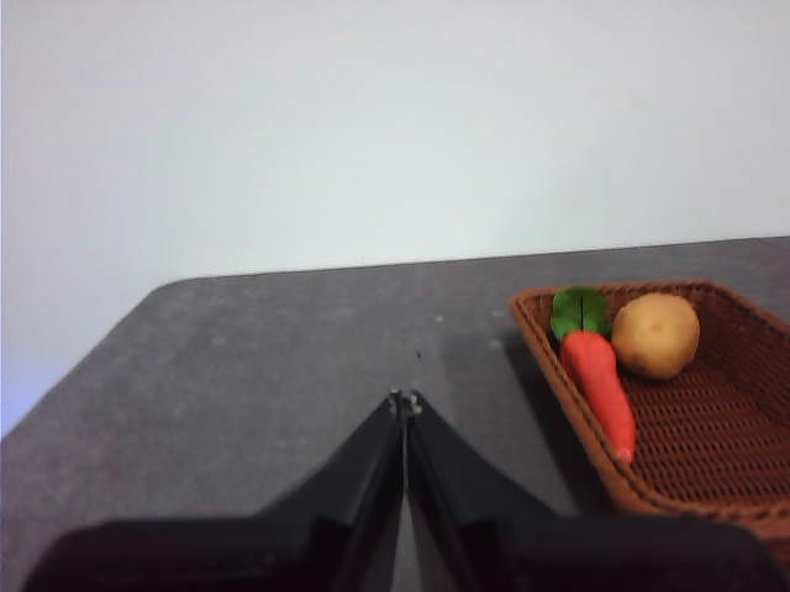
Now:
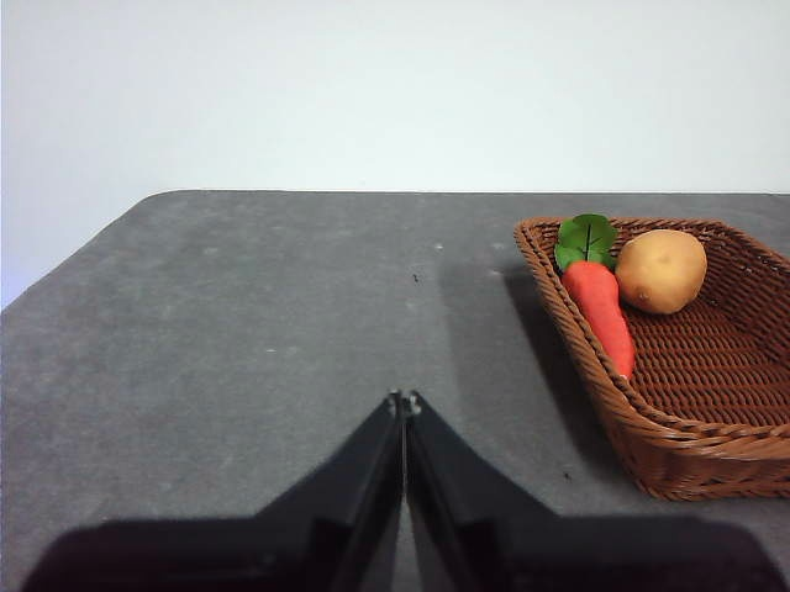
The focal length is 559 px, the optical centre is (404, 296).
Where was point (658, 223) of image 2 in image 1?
[649, 287]
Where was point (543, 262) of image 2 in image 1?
[539, 337]
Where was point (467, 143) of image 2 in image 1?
[459, 214]
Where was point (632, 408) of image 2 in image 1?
[634, 494]
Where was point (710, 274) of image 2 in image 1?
[704, 334]
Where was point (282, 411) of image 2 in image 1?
hidden
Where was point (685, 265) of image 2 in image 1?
[677, 331]
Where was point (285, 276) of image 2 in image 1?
[292, 362]
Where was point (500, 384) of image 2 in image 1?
[507, 463]
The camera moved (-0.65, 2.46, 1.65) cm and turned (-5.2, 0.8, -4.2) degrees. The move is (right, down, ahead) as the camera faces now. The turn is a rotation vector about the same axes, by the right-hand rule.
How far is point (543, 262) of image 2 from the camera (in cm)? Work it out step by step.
Same point in image 1: (539, 337)
Lens distortion: small
Corrected for the turn = (539, 337) rotated by (5.2, -0.8, 4.2) degrees = (529, 296)
Shift in y = 296 - 262 = 34 px
Pixels from centre = 296 - 296 = 0 px
Depth = (focal length * move down - pixels from centre * move ahead) / shift = (559 * 2.46 - 0 * 1.65) / 34 = (1375.14 - 0) / 34 = 1375.14 / 34 = 40.4 cm
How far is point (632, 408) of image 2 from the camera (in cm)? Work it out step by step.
Same point in image 1: (634, 494)
Lens distortion: small
Corrected for the turn = (634, 494) rotated by (5.2, -0.8, 4.2) degrees = (606, 453)
Shift in y = 453 - 408 = 45 px
Pixels from centre = 453 - 296 = 157 px
Depth = (focal length * move down - pixels from centre * move ahead) / shift = (559 * 2.46 - 157 * 1.65) / 45 = (1375.14 - 259.05) / 45 = 1116.09 / 45 = 24.8 cm
